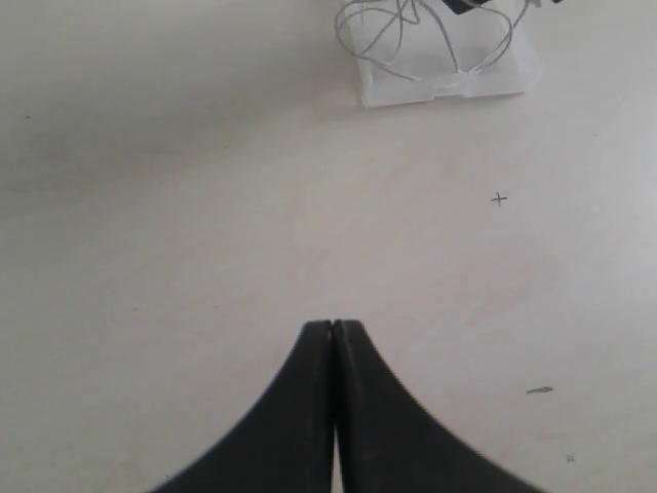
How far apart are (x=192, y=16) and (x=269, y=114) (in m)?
0.09

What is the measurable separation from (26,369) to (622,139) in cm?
35.9

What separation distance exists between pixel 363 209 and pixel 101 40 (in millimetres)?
199

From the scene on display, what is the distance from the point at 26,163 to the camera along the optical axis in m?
0.28

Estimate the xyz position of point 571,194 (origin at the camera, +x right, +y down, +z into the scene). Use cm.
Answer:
(14.5, -1.7, 30.2)

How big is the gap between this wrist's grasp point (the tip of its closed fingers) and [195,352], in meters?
0.15

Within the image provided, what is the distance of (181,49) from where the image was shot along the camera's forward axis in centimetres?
32.5

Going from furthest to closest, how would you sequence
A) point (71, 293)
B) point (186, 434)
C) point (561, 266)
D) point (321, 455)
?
point (561, 266) → point (71, 293) → point (186, 434) → point (321, 455)

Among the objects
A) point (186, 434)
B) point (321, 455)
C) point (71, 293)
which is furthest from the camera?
point (71, 293)

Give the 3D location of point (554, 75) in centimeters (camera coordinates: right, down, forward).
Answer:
(15.1, -9.8, 33.8)

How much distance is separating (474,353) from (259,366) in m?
0.11

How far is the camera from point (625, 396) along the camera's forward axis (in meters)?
0.26

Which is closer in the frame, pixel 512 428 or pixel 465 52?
pixel 512 428

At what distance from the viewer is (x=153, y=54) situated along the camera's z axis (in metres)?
0.32

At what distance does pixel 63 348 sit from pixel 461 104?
264 mm

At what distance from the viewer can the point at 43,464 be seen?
225mm

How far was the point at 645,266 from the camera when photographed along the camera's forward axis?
0.29 metres

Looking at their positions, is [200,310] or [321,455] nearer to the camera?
[321,455]

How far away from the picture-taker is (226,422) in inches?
9.36

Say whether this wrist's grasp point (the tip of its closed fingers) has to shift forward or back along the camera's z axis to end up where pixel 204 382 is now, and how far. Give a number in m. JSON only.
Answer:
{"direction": "forward", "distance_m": 0.125}

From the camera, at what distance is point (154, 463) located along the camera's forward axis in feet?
0.75

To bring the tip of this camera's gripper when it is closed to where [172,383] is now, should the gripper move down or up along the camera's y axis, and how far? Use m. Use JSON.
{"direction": "down", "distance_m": 0.045}

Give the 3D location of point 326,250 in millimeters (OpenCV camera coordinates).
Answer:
(0, 15, 277)

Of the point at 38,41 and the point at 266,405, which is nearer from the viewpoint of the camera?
the point at 266,405

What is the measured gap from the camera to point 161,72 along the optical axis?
1.038 feet

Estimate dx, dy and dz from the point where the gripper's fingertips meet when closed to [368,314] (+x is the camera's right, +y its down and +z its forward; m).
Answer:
(0.020, 0.016, 0.144)

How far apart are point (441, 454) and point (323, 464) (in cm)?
1.5
